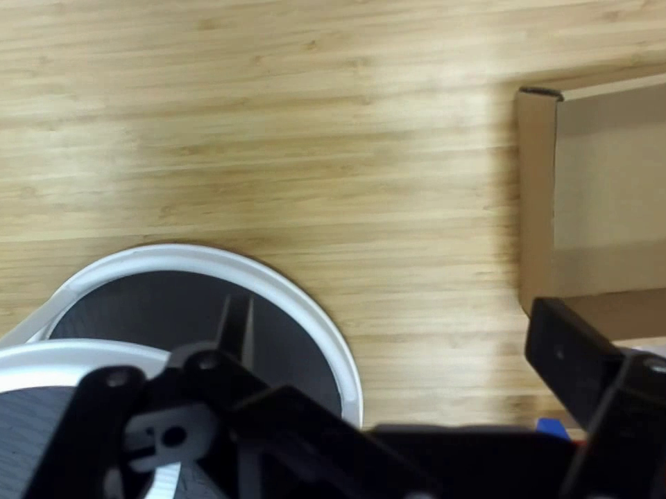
What is the Euclidean distance between the surface at (352, 318) and the surface at (394, 314)? Report lengths in centimeters. Round it.
4

How far apart, point to point, are the surface at (165, 55) and the surface at (404, 290)? Report lengths in centimeters. Round it.
26

If I'm looking through this camera, how far away is the surface at (352, 318)? Report lengths in centimeters. Round it.
43

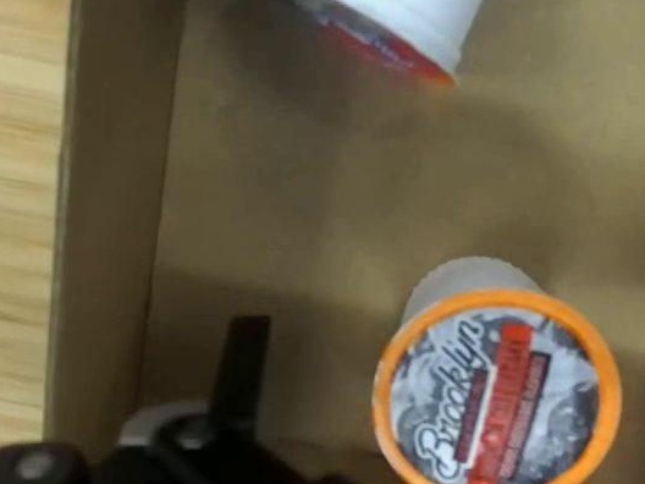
What is the Euclidean distance between the surface at (571, 471) and the surface at (209, 296)? Report lengths in centimeters. Round it.
10

How far apart, point to point, are the surface at (29, 67) and the surface at (385, 334)? Report lengths in centimeters. Round it.
11

If I'm looking through this camera, how far away is the surface at (385, 334)? Report lengths in centimeters. Round it.
23

